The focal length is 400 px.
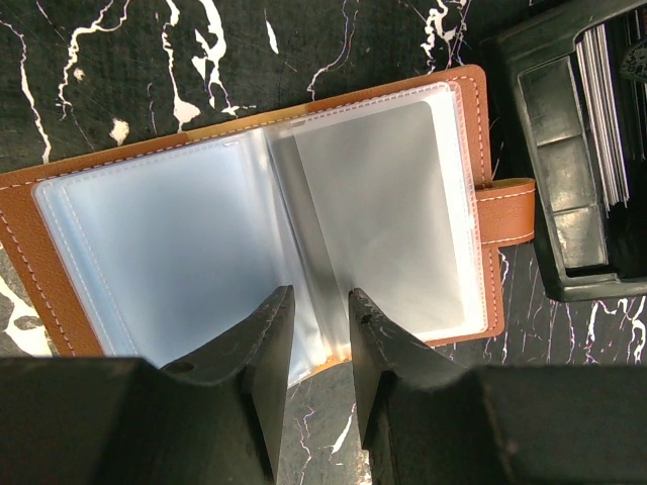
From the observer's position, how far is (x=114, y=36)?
11.6 centimetres

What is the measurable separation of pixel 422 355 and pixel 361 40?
0.12 meters

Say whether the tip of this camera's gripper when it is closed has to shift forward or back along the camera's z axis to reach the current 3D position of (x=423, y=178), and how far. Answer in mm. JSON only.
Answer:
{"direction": "back", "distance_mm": 18}

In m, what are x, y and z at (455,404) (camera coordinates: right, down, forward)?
(0.014, 0.017, 0.042)

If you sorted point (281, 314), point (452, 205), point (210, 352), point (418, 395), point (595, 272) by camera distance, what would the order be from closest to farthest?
point (418, 395), point (210, 352), point (281, 314), point (452, 205), point (595, 272)

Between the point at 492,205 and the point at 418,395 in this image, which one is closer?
the point at 418,395

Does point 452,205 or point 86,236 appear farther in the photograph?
point 452,205

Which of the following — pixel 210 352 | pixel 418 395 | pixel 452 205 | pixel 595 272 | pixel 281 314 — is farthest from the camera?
pixel 595 272

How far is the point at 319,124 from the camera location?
0.13m

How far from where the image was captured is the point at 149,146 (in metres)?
0.12

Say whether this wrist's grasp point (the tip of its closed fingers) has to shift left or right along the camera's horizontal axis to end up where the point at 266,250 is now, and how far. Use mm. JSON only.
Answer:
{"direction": "left", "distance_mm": 19}

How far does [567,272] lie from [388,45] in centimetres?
11.6

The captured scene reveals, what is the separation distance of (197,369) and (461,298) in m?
0.10

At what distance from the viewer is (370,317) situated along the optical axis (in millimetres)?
110

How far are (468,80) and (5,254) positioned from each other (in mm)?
151

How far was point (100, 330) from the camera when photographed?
0.12 metres

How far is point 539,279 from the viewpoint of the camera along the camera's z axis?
21.7cm

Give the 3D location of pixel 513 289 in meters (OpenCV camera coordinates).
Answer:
(0.101, 0.023, 0.210)

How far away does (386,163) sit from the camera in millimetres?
131

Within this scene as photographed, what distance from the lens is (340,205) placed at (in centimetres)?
13.8

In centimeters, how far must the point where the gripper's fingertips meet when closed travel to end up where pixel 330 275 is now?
0.9

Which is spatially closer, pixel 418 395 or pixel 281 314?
pixel 418 395

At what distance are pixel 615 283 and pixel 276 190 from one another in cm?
13.9

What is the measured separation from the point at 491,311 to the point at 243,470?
115 mm

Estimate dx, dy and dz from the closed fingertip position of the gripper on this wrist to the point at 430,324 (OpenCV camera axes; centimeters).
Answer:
(4.2, 1.1, 0.1)

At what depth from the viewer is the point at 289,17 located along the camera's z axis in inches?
5.35

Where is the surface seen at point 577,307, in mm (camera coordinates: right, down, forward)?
(153, 37, 237)
